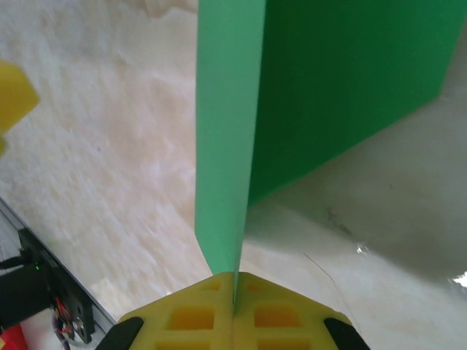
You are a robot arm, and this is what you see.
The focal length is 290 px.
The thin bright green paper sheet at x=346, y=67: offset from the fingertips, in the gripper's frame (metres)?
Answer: In the end effector's own frame, reaching the thin bright green paper sheet at x=346, y=67 takes a move of 0.036 m right, 0.064 m up and 0.031 m forward.
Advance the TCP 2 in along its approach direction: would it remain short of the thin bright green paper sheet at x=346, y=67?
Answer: no
